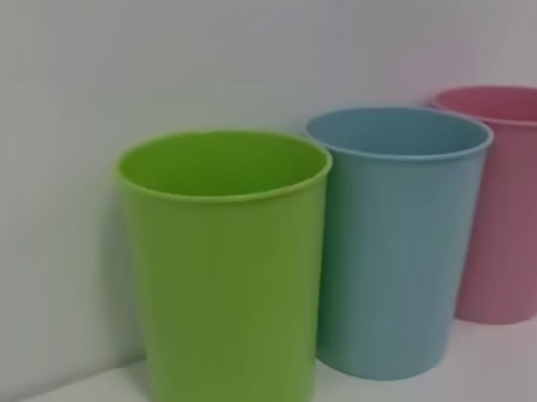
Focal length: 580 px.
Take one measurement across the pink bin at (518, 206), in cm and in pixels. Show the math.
Real size ≈ 26.8 cm
Opposite edges: (513, 86), (513, 324)
Size in the image = 324 − 86 = 238 px
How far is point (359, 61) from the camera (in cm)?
57.9
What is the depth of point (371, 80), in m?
0.60
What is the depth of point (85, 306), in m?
0.54
